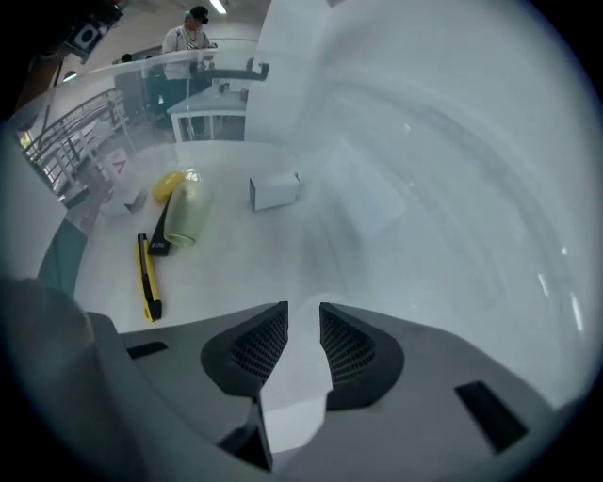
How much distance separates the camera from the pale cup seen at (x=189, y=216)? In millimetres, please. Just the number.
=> 222
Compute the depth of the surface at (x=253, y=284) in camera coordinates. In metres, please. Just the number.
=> 0.207
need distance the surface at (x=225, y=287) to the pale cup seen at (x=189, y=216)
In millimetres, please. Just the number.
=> 151
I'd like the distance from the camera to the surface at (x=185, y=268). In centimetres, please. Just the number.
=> 18.9
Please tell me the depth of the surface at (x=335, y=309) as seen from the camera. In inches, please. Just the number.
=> 3.3
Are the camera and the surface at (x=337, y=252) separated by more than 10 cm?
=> yes
